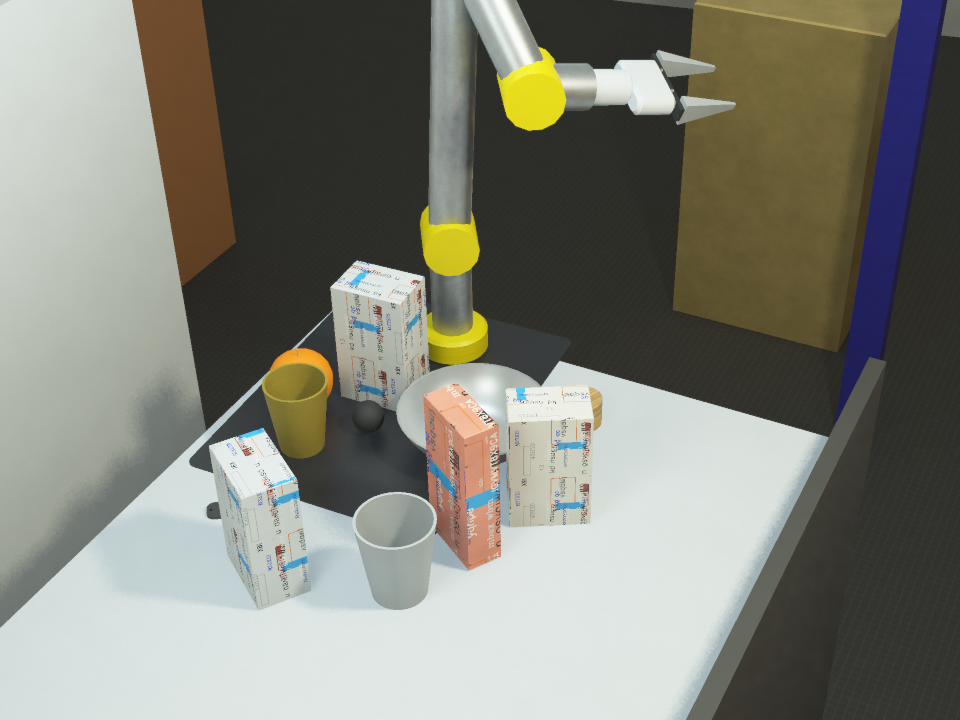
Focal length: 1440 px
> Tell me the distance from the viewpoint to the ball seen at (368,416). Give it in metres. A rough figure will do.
1.7 m.
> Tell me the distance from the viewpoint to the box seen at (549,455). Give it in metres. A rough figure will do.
1.6 m.
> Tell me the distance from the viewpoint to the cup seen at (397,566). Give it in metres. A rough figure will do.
1.5 m.
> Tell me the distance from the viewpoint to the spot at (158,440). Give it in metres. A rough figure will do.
2.2 m.
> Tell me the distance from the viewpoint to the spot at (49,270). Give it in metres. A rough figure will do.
1.9 m.
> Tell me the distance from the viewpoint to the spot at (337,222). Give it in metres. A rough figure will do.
3.7 m.
